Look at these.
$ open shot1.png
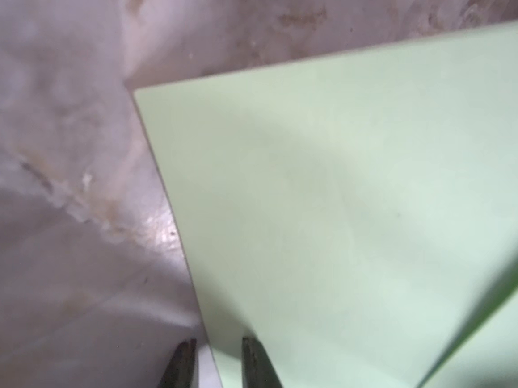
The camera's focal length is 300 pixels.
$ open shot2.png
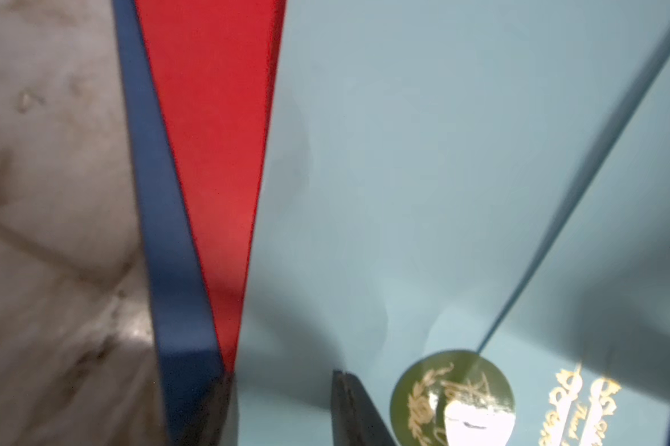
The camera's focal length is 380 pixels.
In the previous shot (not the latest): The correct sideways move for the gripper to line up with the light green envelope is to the right.
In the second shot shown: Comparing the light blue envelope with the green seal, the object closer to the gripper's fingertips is the green seal.
